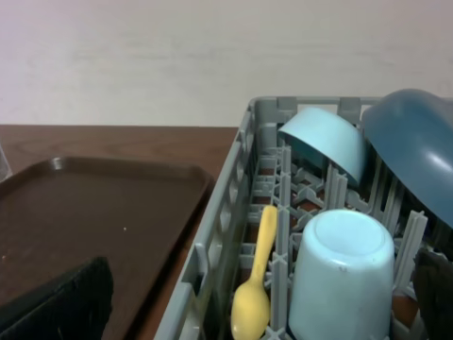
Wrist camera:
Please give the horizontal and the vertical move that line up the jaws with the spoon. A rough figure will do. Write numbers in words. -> one centimetre to the left and thirteen centimetres down
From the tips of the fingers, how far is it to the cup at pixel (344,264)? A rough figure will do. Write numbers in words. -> ten centimetres
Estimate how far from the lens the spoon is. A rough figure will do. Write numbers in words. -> twenty-four centimetres
